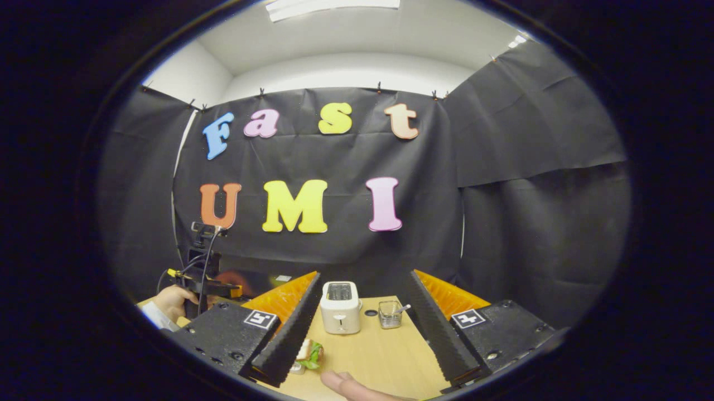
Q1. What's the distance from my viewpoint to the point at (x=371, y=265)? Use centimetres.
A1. about 90.1cm

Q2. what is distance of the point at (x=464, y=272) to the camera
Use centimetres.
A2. about 81.0cm

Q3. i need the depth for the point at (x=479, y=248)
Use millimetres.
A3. about 718mm

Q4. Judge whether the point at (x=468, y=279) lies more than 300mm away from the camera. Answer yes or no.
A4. yes

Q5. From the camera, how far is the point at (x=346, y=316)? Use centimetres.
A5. about 48.6cm

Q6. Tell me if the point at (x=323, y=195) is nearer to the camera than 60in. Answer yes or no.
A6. yes

